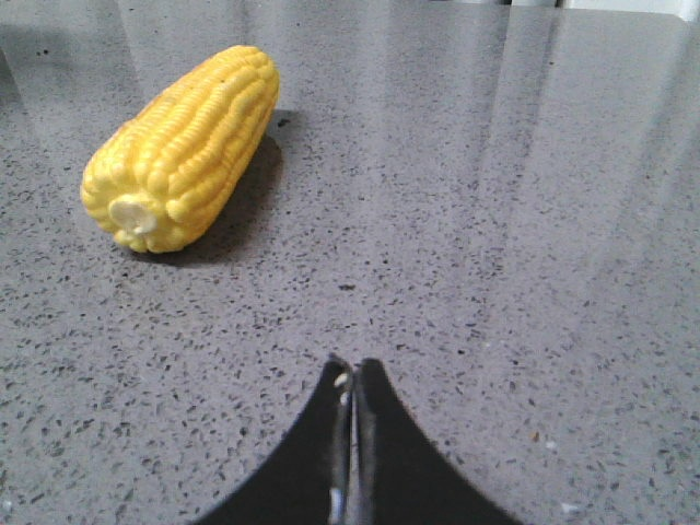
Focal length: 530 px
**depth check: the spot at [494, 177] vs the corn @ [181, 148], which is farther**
the spot at [494, 177]

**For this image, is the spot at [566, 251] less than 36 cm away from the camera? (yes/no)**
yes

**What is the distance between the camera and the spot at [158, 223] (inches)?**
7.7 in

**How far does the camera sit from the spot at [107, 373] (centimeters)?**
17.0 cm

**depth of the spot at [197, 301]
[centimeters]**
19.7 cm

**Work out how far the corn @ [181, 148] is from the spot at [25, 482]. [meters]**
0.116 m

